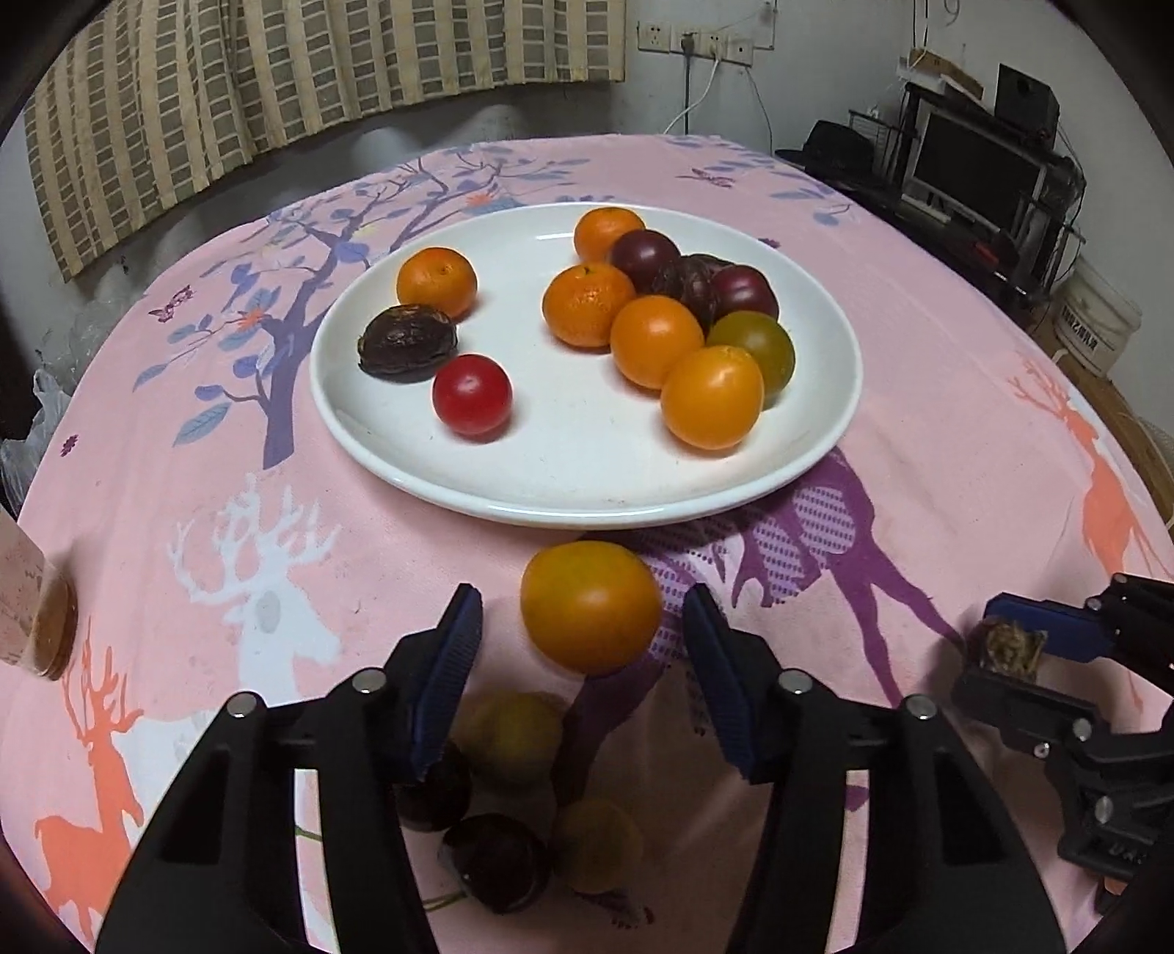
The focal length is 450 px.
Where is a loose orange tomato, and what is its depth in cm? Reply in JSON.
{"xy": [591, 606], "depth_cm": 11.0}
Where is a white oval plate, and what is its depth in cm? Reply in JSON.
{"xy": [588, 485], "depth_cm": 16.0}
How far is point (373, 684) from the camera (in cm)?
7.3
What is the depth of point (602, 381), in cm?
19.3
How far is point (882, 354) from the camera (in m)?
0.216
